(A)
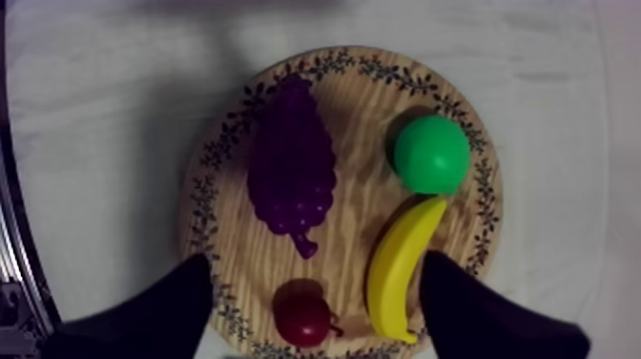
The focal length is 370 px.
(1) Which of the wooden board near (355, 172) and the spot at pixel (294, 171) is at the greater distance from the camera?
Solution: The wooden board near (355, 172) is further.
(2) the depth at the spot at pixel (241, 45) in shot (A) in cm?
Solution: About 27.3 centimeters from the camera.
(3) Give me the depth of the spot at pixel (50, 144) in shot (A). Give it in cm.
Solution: It's about 24.3 centimeters away.
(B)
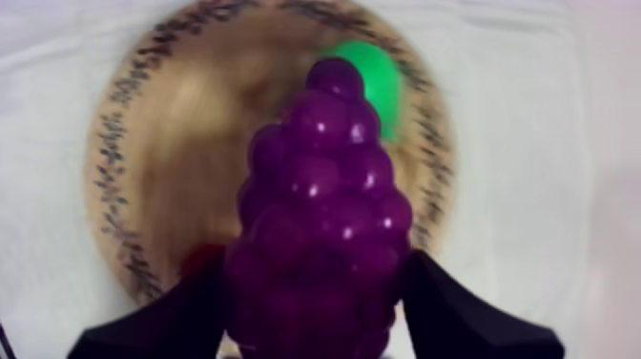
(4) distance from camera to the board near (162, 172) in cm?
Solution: Roughly 25.6 centimeters.
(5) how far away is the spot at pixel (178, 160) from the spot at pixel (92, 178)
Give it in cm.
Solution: roughly 7.3 centimeters
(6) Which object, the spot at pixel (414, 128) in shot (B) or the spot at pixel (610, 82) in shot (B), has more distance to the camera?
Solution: The spot at pixel (610, 82) in shot (B) is more distant.
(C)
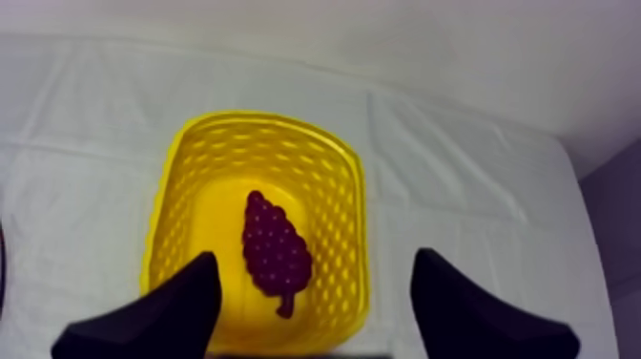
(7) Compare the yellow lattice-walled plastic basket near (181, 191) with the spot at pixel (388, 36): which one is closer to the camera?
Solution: The yellow lattice-walled plastic basket near (181, 191) is the nearer one.
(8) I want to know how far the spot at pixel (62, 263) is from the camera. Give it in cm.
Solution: Roughly 29.9 centimeters from the viewpoint.
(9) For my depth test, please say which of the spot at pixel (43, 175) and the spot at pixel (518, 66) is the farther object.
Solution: Probably the spot at pixel (518, 66).
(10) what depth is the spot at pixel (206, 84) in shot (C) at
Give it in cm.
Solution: About 46.6 centimeters from the camera.
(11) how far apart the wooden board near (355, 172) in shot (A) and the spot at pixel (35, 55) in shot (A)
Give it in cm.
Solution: Looks like 29.9 centimeters.
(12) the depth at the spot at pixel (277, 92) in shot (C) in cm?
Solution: Approximately 49.7 centimeters.
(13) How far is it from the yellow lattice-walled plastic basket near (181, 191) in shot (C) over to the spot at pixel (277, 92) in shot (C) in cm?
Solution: 22.9 centimeters or so.
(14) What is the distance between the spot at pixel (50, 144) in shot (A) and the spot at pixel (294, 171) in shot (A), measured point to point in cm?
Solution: ~21.0 centimeters
